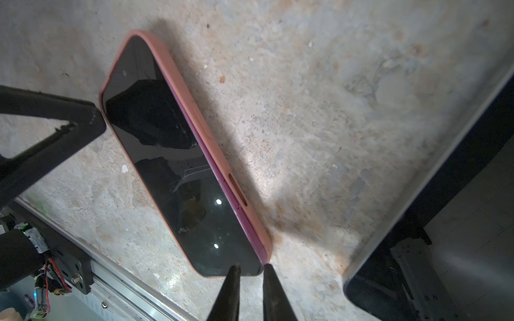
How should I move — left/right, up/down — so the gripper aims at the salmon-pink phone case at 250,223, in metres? 0.003 metres to the right and 0.013 metres up.
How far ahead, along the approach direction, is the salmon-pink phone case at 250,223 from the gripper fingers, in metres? 0.022 metres.
